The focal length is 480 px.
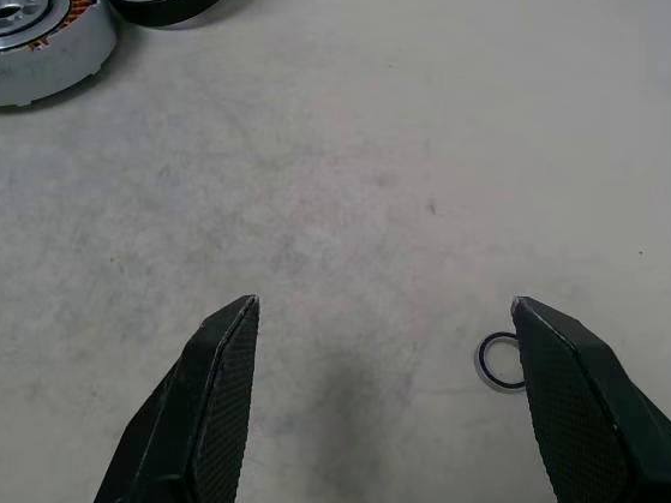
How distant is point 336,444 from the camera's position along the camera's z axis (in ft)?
0.420

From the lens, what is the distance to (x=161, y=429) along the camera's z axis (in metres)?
0.068

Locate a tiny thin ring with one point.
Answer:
[498, 361]

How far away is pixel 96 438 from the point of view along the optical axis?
13.1 centimetres

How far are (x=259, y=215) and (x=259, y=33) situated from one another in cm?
11.1

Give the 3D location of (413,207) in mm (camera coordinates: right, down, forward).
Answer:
(28, -16, 171)

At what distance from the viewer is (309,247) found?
0.163 meters

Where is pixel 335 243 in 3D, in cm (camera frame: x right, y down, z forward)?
(0.0, -0.3, 16.4)

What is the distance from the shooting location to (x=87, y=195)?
17.7cm

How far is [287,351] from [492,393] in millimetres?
61

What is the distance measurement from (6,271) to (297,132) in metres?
0.116

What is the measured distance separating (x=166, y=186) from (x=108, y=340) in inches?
2.45

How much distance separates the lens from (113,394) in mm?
137

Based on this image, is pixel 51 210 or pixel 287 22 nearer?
pixel 51 210

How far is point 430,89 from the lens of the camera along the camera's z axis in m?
0.203

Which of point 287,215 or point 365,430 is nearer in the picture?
point 365,430

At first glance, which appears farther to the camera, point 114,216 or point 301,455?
point 114,216

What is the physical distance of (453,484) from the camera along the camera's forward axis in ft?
0.400
